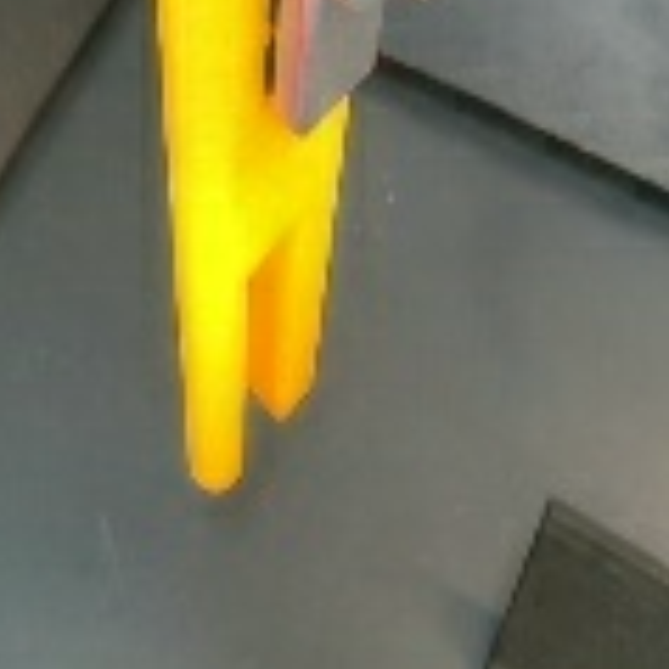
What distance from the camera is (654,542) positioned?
0.299 metres

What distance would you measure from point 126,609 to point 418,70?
19.0 centimetres

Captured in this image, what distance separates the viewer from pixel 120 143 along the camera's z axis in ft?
1.095

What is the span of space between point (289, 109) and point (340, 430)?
0.165m

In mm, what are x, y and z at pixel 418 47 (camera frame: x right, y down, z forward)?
(33, -85, 348)

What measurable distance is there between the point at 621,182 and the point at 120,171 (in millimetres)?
192

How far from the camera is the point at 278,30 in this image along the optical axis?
13.5 cm

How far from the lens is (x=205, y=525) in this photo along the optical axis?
28.3 cm

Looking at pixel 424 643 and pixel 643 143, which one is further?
pixel 643 143

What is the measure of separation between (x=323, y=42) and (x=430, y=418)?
0.183 meters

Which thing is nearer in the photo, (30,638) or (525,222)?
(30,638)

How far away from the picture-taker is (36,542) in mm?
274

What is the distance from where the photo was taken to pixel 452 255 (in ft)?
1.085

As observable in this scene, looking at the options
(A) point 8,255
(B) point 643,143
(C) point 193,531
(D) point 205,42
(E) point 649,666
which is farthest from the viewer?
(B) point 643,143

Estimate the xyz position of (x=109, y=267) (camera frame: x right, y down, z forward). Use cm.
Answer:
(-8.2, -1.8, 31.3)

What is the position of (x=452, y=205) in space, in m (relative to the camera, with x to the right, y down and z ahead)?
(0.044, -0.037, 0.339)

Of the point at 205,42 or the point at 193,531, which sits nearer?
the point at 205,42

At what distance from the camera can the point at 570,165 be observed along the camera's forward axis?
352mm

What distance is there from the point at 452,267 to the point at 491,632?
0.098m

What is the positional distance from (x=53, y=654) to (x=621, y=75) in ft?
0.813

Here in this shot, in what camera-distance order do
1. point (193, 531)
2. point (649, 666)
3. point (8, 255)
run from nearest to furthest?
point (649, 666) < point (193, 531) < point (8, 255)

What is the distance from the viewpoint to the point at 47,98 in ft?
1.103

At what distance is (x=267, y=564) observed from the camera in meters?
0.281
